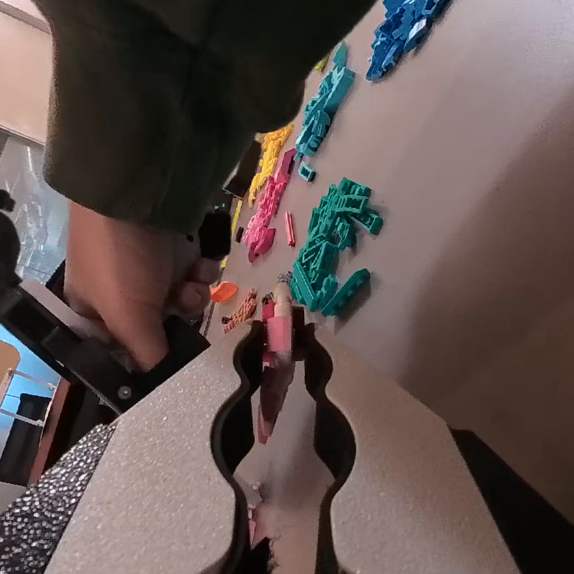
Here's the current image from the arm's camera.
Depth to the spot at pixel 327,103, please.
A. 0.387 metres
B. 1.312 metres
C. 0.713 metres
A
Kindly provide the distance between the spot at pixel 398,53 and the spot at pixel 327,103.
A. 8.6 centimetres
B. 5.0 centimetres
A
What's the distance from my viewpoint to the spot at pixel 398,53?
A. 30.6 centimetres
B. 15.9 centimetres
A
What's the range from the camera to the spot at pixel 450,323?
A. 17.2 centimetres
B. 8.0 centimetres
A
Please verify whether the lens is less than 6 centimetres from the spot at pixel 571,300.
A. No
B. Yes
A
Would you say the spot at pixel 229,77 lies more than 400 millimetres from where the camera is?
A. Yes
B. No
B
